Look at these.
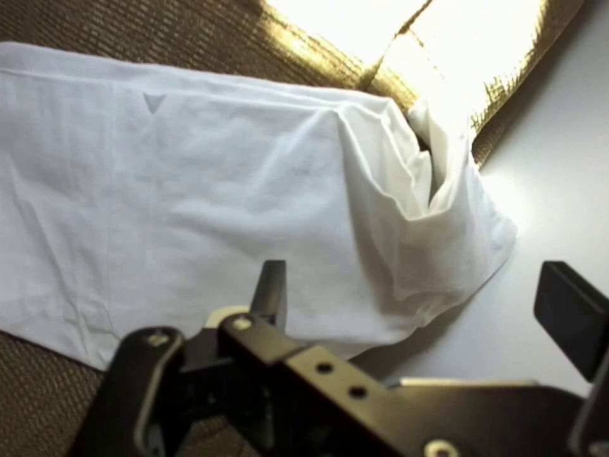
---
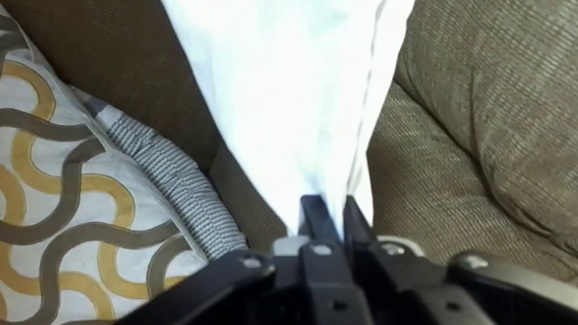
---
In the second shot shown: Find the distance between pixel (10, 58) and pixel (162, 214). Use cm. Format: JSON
{"estimate_cm": 26.5}
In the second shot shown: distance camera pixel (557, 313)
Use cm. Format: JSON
{"estimate_cm": 10.8}
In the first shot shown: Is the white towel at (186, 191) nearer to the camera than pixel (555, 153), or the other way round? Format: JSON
{"estimate": "white towel at (186, 191)"}
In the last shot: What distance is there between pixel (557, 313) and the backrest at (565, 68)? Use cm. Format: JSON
{"estimate_cm": 34.3}
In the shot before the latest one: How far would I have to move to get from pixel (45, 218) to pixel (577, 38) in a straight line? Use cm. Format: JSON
{"estimate_cm": 43.1}
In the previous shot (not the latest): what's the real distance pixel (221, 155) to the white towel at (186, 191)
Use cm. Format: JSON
{"estimate_cm": 2.7}
